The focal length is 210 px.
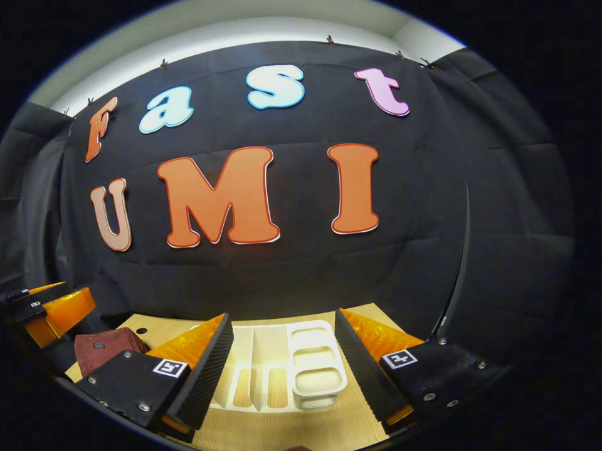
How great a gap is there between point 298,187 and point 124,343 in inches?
30.02

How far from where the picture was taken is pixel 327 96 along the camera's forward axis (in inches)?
21.95

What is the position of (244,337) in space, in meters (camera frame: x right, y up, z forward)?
(-0.129, -0.315, 0.410)

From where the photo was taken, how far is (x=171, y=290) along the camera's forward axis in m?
0.59

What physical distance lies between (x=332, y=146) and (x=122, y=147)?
75.5cm

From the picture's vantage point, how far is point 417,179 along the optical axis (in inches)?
25.71

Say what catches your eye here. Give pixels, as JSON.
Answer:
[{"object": "bookshelf", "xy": [288, 366]}, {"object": "schoolbag", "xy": [106, 347]}, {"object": "light wooden table", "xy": [273, 432]}]

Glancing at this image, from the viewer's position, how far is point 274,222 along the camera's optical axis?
1.896 ft

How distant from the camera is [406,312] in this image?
0.79 metres

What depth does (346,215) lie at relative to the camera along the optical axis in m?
0.62

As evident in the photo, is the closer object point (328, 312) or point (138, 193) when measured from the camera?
point (138, 193)

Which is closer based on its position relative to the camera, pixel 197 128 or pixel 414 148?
pixel 197 128

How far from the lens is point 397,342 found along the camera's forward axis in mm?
88

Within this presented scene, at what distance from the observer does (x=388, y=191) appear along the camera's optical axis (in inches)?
25.00

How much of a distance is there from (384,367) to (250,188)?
54.8 cm

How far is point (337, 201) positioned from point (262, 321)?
56.3 cm

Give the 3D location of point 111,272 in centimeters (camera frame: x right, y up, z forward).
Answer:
(-79.3, -22.3, 54.2)
